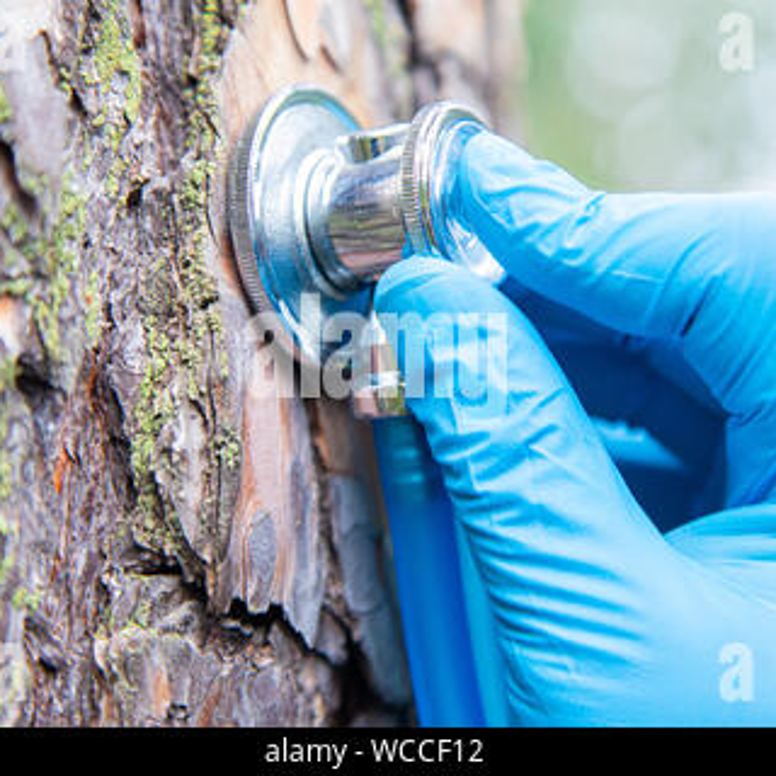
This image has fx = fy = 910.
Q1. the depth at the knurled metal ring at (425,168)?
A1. 14.9 cm

